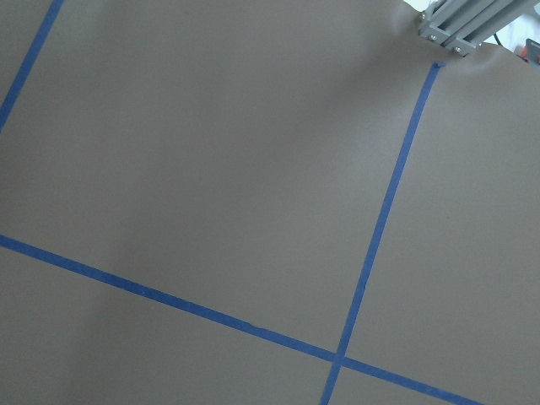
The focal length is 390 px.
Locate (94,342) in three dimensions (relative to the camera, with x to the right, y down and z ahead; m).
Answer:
(-0.169, 0.132, 0.377)

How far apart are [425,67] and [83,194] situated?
0.397m

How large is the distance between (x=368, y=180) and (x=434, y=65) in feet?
0.527

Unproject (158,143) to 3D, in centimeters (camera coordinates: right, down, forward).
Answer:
(-11.5, -6.3, 40.1)

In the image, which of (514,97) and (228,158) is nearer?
(228,158)

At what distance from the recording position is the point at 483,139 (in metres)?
0.459

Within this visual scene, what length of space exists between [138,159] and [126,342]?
18.0 centimetres

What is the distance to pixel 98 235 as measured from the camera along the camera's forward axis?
0.385 m

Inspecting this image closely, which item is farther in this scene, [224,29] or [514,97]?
[514,97]

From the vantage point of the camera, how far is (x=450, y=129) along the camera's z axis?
17.83 inches

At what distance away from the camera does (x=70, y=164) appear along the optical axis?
38.6 centimetres

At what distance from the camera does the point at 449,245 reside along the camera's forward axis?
0.443 metres

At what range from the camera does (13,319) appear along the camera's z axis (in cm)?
36.7

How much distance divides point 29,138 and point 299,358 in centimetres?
34.7

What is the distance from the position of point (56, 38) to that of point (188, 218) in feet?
0.735

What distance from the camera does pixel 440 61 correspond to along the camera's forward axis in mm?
456

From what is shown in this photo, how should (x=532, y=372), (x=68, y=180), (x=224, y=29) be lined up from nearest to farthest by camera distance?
(x=68, y=180) → (x=224, y=29) → (x=532, y=372)

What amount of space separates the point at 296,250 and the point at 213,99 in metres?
0.182

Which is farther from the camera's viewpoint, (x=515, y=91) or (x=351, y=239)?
(x=515, y=91)

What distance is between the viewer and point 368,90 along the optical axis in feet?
1.445

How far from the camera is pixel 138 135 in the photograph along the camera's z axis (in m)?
0.398

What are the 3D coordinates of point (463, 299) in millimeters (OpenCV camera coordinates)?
(217, 107, 440)

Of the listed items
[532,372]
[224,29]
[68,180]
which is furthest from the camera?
[532,372]
